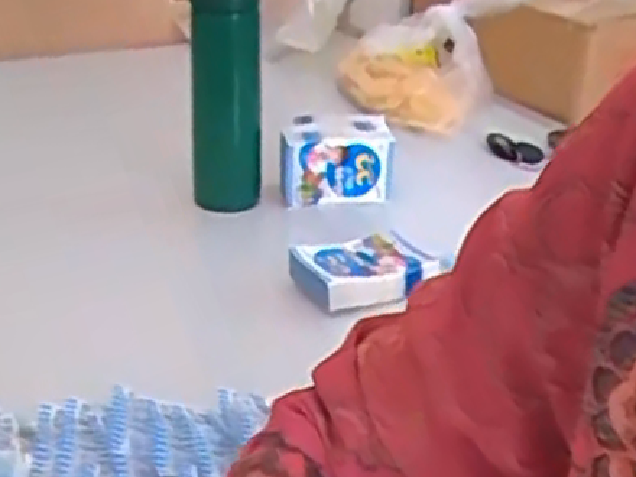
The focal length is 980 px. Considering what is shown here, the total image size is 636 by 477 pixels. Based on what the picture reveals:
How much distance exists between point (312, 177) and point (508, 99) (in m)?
0.358

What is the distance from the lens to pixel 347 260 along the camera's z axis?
84.2 centimetres

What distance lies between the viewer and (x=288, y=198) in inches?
41.17

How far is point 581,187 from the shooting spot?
28.5cm

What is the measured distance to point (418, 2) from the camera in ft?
5.147

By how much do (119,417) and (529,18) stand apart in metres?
0.945

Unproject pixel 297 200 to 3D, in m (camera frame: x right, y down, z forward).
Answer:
(-0.023, -0.041, 1.044)

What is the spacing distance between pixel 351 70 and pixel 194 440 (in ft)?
3.243

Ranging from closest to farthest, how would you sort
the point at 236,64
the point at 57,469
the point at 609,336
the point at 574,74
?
the point at 609,336 < the point at 57,469 < the point at 236,64 < the point at 574,74

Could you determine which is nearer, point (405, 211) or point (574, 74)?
point (405, 211)

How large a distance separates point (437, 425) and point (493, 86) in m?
1.012

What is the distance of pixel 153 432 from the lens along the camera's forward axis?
574 millimetres

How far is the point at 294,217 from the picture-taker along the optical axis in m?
1.027

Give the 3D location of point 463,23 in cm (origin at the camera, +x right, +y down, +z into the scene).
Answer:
(20.5, -30.4, 138.9)

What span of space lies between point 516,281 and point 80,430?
0.353 m

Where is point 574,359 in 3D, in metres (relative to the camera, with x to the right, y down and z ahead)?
(0.075, 0.035, 0.292)

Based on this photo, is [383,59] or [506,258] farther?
[383,59]

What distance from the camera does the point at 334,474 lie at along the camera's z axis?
36.3 cm

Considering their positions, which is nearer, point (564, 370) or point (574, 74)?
point (564, 370)

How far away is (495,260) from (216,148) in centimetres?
75.7

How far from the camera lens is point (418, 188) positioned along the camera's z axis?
3.707 ft

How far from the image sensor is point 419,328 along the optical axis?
34.3 centimetres

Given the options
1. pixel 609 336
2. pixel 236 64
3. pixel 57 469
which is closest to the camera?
pixel 609 336
